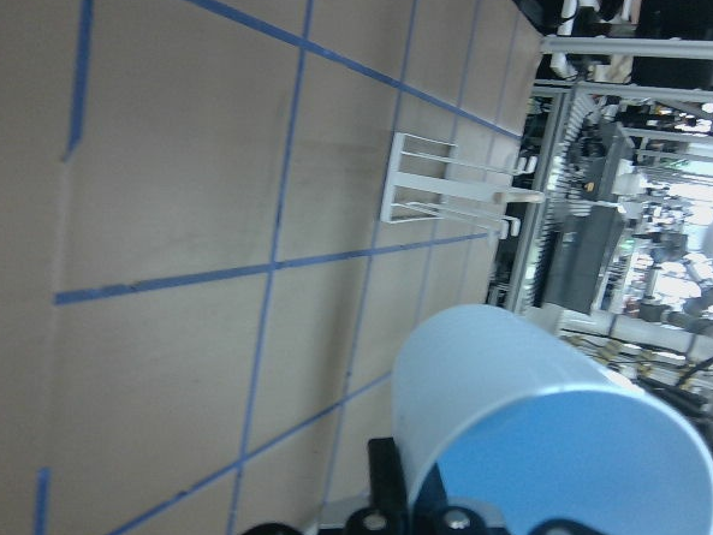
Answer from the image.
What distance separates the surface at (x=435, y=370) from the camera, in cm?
around 15.4 cm
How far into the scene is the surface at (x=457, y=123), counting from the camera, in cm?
around 100.7 cm
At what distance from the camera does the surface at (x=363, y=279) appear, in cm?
around 82.6 cm
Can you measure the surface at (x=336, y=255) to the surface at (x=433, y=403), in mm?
around 603 mm
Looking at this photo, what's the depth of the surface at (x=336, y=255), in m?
around 0.738 m
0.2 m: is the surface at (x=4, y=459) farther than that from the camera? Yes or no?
yes
